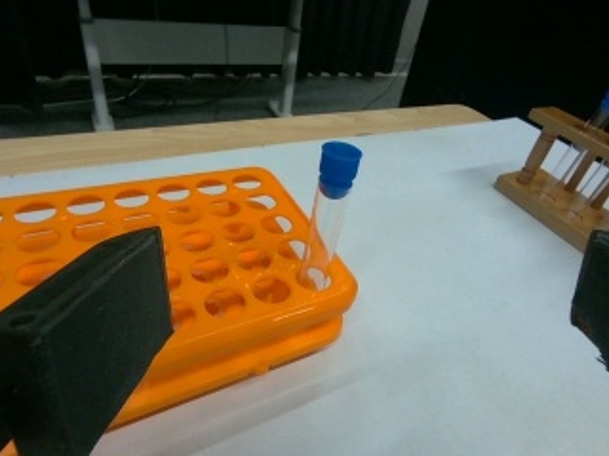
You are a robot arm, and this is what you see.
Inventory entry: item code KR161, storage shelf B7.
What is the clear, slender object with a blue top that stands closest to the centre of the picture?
It is a test tube with a blue cap.

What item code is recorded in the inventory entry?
The item code is KR161.

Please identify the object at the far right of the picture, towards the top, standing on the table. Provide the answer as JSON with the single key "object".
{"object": "wooden test tube rack"}

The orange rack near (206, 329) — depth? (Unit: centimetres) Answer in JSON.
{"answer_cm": 17.3}

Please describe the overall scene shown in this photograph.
The photograph shows a table with a white surface, on which an orange plastic rack with rows of round holes holds a capped tube at one corner. A wooden rack holding further tubes stands at the right, and dark gripper fingers appear at the left and right edges. Behind the table are dark curtains and a pale metal frame.

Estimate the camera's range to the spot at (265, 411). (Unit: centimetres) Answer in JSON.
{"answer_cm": 19.7}

